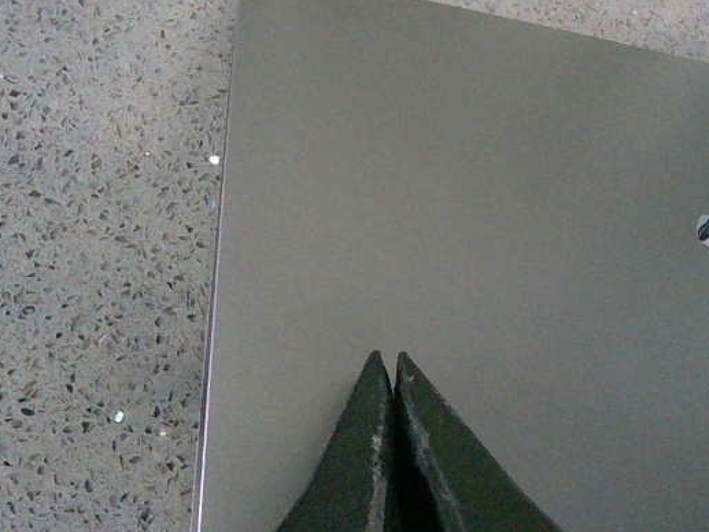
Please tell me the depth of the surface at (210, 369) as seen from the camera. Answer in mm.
Around 134 mm.
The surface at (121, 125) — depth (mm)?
Around 160 mm.
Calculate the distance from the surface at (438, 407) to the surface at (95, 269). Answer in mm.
Around 107 mm.
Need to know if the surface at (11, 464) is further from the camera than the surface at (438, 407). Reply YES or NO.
YES.
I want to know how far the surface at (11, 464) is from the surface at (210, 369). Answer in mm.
Around 53 mm.
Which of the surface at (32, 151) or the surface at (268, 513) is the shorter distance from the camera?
The surface at (268, 513).
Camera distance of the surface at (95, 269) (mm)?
Around 146 mm.
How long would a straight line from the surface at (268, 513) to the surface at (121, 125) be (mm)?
Around 116 mm.
